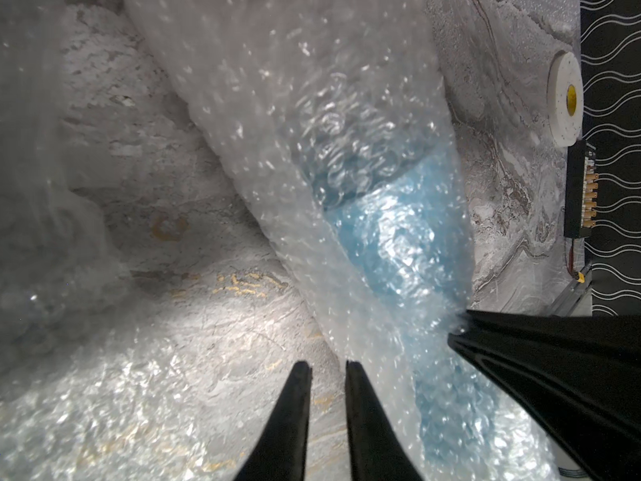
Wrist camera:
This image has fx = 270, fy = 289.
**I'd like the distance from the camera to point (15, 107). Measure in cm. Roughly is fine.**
10 cm

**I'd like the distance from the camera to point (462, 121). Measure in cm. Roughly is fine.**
25 cm

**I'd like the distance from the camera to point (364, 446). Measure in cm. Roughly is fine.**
6 cm

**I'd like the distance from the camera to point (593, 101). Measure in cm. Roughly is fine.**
46 cm

